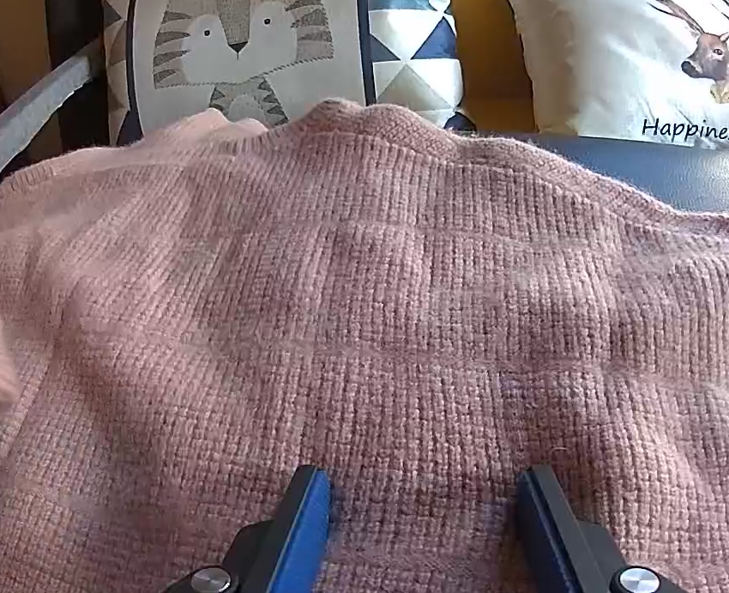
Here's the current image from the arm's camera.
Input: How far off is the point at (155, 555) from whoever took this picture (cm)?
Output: 10.8 cm.
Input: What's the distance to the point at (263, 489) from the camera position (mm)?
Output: 117 mm.
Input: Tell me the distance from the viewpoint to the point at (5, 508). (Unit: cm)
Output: 11.4 cm.
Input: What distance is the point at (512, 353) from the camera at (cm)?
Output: 13.8 cm.
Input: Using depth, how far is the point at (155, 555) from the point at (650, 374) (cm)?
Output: 13.5 cm.
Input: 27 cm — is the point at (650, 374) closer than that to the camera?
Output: Yes.
